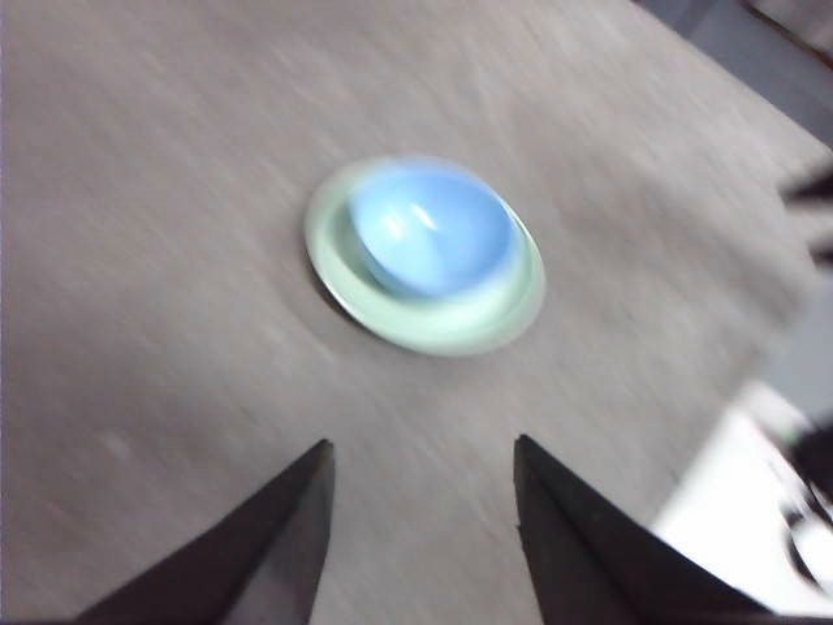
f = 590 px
How far away along the pointing direction is the bowl at (430, 228) from the gripper fingertips? Use cm. around 41.8 cm
Give the pixel coordinates of a plate. (449, 319)
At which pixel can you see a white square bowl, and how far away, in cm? no white square bowl in view
